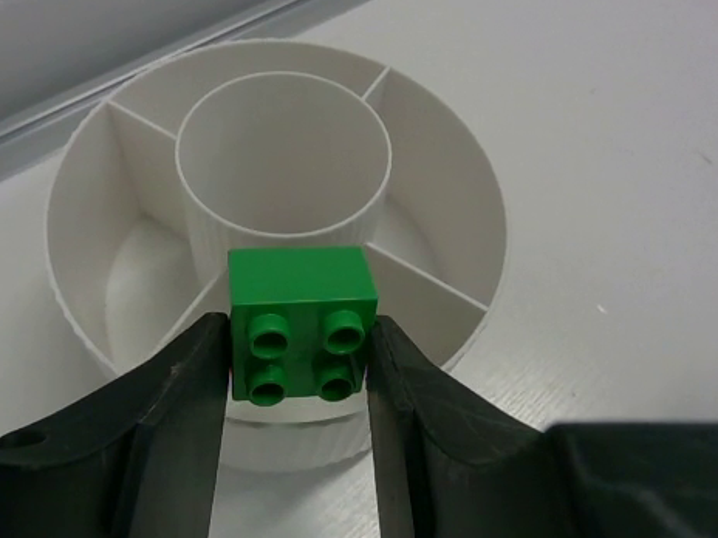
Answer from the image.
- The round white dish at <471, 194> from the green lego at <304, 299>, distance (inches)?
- That's roughly 4.1 inches.
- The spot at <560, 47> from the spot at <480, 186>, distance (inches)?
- That's roughly 9.2 inches.
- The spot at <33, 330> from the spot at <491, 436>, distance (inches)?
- That's roughly 9.4 inches.
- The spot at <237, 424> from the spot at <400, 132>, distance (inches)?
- That's roughly 5.1 inches.
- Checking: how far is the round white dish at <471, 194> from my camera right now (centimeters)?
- It's roughly 21.3 centimeters from the lens.
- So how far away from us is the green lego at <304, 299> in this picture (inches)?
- About 5.1 inches.
